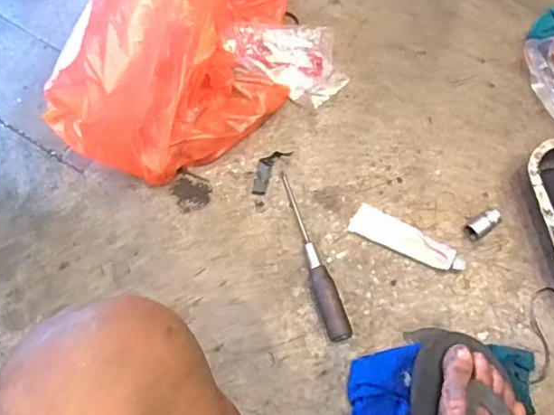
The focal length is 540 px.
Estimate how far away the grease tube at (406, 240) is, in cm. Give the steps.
Opposite edges: (353, 215), (465, 265)
Real size parallel to the image plane ≈ 14.7 cm
Size in pixels = √((465 − 353)² + (265 − 215)²) = 123 px
Depth = focal length × real size / size in pixels = 540 × 14.7 / 123 = 64.5 cm
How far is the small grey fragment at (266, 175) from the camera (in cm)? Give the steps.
Opposite edges: (280, 151), (251, 193)
Real size parallel to the image plane ≈ 6.4 cm
Size in pixels = √((280 − 251)² + (193 − 151)²) = 51 px
Depth = focal length × real size / size in pixels = 540 × 6.4 / 51 = 67.8 cm
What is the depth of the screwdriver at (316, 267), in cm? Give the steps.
Opposite edges: (279, 174), (342, 341)
Real size parallel to the image plane ≈ 20.9 cm
Size in pixels = √((342 − 279)² + (341 − 174)²) = 178 px
Depth = focal length × real size / size in pixels = 540 × 20.9 / 178 = 63.4 cm
